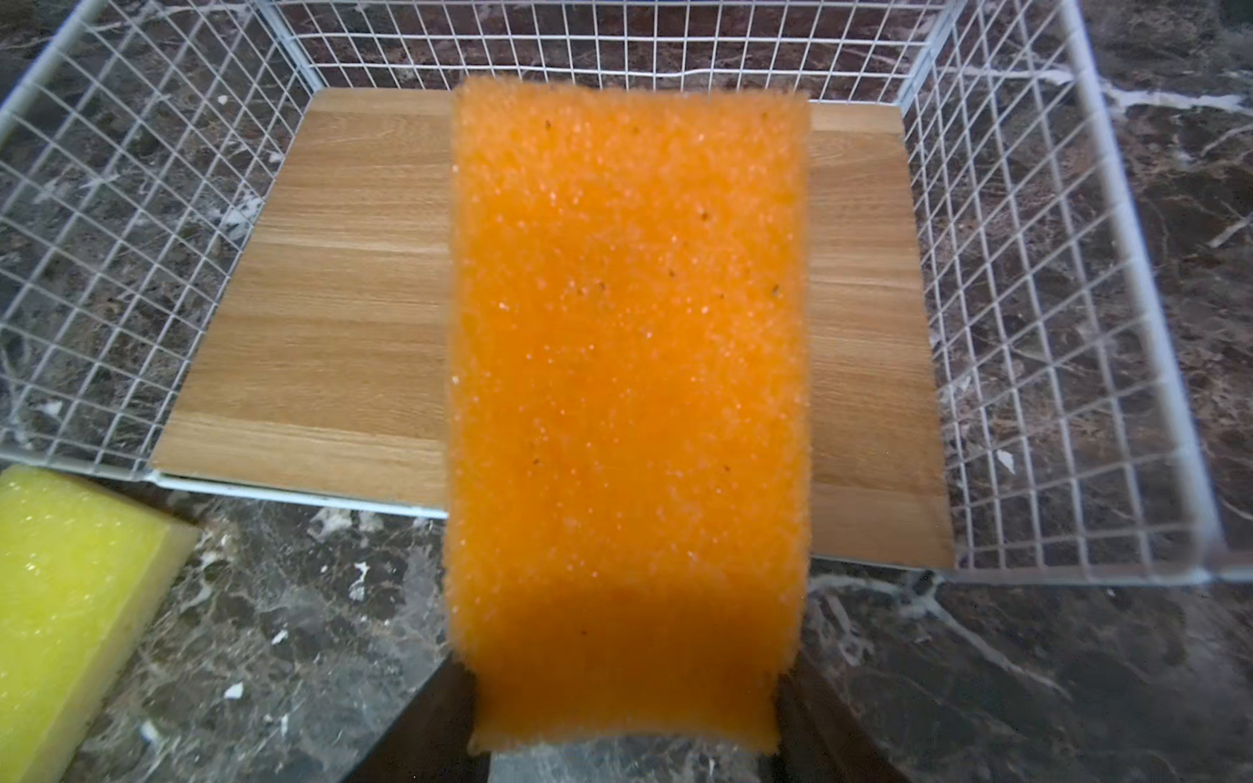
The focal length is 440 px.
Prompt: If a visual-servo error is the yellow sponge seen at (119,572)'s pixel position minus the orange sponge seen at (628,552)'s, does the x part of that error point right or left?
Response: left

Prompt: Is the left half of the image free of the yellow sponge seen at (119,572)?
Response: no

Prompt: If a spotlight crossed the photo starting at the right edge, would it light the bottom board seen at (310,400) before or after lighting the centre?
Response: after

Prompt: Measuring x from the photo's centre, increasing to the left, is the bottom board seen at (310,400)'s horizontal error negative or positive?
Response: positive

